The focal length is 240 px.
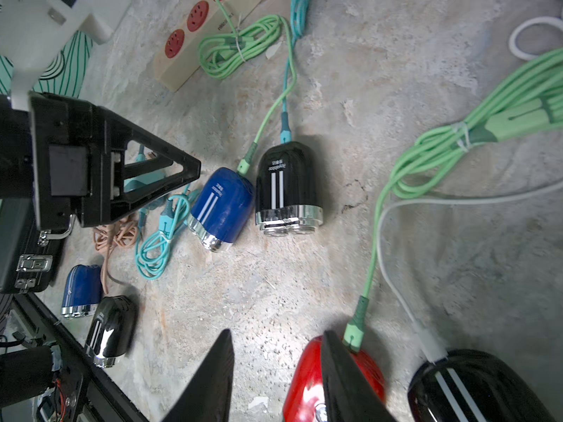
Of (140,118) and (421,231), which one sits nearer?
(421,231)

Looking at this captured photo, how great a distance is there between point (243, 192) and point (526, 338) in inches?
8.10

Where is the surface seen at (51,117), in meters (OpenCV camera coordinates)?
(-0.127, -0.048, 0.126)

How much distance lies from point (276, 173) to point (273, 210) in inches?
1.12

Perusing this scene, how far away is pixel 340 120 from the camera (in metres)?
0.21

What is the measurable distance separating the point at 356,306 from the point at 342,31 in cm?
22.2

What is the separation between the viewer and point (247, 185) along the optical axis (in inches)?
8.88

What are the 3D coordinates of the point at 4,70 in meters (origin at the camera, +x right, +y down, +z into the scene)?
(-0.588, -0.277, 0.478)

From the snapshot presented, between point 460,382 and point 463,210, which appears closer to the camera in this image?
point 460,382

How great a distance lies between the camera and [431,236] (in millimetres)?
161

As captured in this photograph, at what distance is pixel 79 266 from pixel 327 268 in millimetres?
367

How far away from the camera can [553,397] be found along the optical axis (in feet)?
0.41

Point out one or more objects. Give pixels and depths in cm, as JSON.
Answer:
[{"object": "red shaver", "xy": [305, 376], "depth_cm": 15.5}]

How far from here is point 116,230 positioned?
309 mm

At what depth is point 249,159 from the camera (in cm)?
22.8

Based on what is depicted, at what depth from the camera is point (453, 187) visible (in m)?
0.16

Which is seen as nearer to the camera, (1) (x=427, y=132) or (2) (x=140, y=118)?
(1) (x=427, y=132)

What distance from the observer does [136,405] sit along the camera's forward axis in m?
0.27
